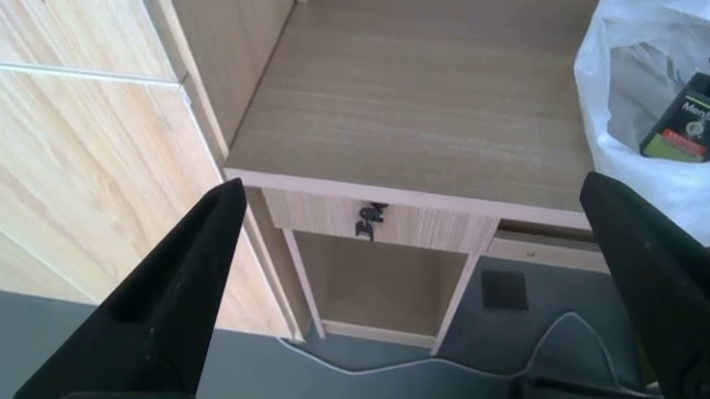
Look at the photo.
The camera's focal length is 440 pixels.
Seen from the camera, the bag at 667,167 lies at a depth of 37cm.
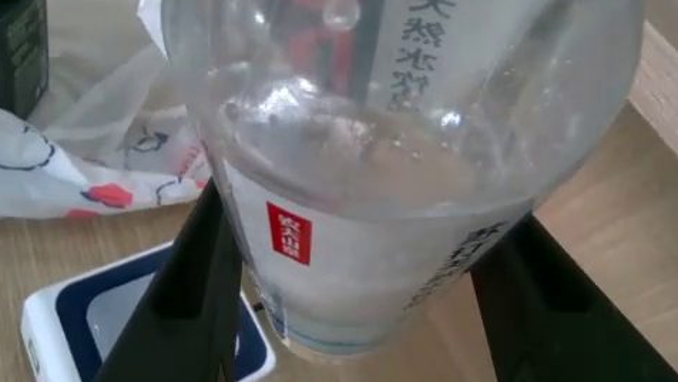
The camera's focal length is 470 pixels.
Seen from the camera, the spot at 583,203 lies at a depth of 39cm.
